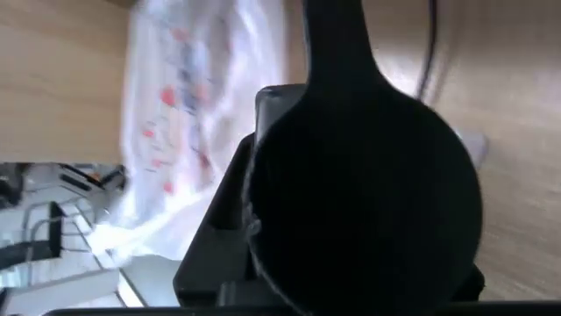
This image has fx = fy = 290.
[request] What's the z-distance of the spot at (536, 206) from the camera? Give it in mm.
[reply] The spot at (536, 206) sits about 175mm away.
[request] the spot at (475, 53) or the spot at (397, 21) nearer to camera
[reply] The spot at (475, 53), I think.
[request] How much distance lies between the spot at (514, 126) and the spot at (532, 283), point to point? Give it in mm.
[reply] I get 98mm.
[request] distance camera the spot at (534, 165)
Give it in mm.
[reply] Maybe 176mm.
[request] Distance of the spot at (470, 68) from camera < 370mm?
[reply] Yep
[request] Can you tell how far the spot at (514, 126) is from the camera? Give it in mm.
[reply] About 183mm.
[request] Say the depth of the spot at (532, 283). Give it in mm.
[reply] The camera is 176mm from the spot at (532, 283).
